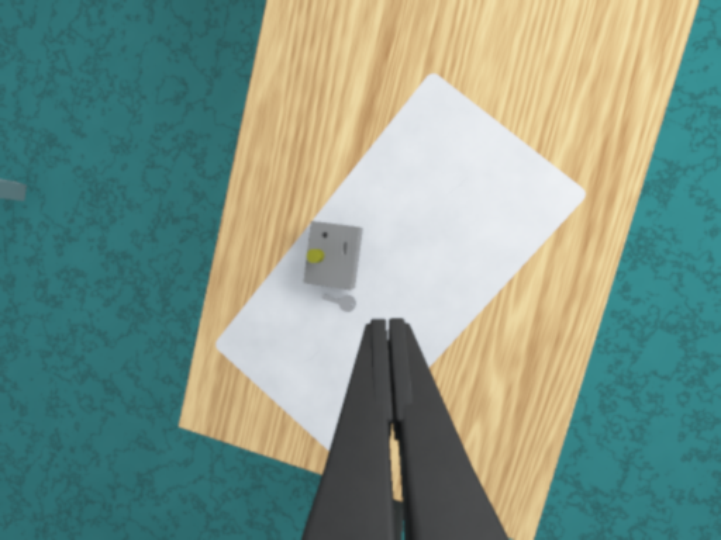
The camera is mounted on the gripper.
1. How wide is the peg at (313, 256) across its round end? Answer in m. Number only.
0.02
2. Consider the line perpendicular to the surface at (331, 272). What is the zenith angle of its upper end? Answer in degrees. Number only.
0
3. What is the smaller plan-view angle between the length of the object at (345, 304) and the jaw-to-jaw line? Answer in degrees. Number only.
16
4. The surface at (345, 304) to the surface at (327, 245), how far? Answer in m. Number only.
0.09
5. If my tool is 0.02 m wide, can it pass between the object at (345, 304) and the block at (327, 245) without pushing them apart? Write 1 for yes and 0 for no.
0
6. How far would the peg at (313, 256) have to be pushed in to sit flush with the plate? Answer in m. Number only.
0.02
